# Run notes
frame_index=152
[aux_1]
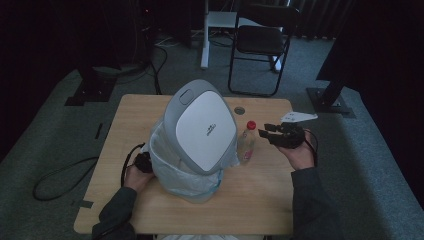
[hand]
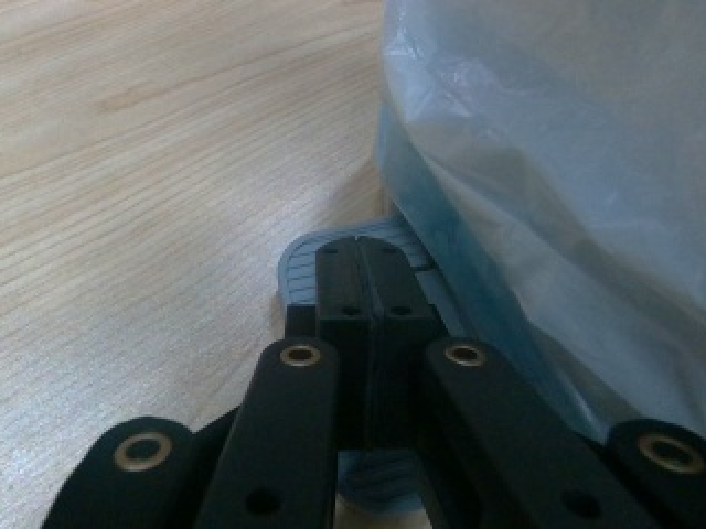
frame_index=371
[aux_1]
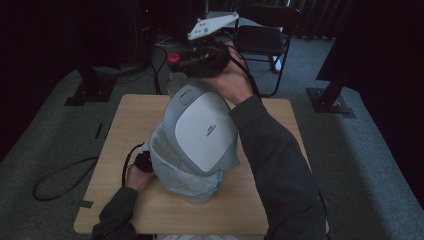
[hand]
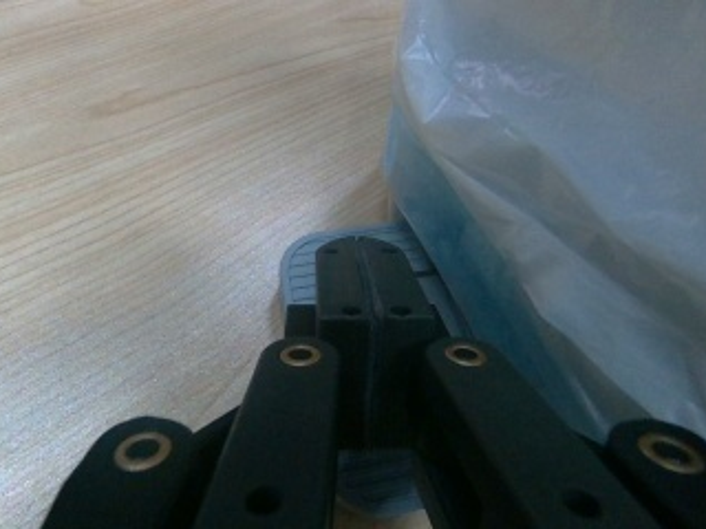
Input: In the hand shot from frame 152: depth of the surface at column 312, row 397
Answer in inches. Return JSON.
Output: {"result_in": 2.5}
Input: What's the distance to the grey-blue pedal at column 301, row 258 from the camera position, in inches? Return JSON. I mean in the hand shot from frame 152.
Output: {"result_in": 4.9}
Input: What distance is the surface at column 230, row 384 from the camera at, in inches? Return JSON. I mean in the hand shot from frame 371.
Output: {"result_in": 4.4}
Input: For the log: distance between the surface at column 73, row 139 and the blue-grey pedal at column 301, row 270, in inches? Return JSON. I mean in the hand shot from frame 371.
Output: {"result_in": 3.3}
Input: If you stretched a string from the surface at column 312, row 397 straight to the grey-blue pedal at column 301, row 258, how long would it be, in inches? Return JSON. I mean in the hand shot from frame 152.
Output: {"result_in": 2.6}
